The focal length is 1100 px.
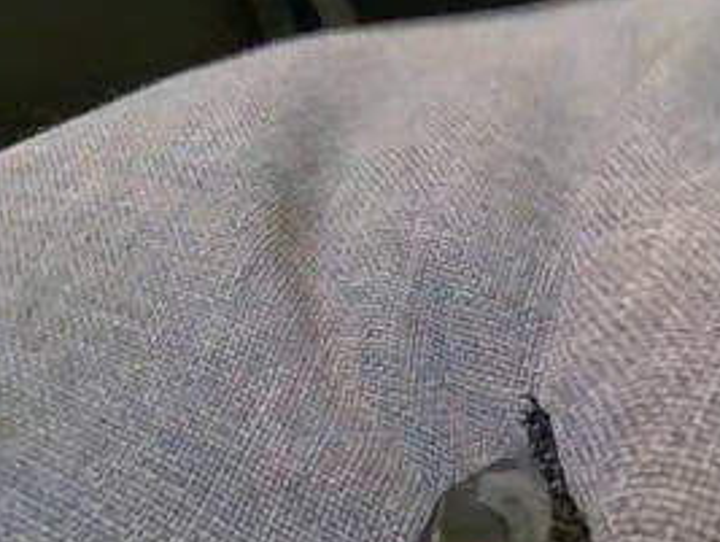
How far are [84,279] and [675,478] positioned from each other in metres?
0.072

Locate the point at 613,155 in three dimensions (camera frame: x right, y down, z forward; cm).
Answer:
(2.7, -1.2, 11.8)

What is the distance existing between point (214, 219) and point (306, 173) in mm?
14

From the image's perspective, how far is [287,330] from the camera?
0.381 ft

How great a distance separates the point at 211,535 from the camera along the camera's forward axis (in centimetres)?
9.9

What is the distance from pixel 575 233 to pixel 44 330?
55 millimetres

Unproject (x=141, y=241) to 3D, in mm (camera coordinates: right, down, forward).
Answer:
(-24, -3, 126)

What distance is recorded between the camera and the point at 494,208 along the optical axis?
121 mm

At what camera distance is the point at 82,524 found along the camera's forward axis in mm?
101

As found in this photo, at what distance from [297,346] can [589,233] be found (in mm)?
32

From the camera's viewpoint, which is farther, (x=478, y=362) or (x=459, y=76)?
(x=459, y=76)

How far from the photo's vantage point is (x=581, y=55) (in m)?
0.150

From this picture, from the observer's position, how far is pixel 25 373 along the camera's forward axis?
0.114 metres

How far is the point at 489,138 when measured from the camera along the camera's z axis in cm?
13.3

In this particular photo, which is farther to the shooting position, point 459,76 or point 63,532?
point 459,76

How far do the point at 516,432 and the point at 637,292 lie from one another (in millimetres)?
18

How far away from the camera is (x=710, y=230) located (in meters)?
0.095

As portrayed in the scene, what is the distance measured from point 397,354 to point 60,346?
34mm

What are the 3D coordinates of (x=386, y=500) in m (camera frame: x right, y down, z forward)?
(0.002, 0.021, 0.101)

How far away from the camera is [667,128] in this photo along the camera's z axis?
12.0 cm
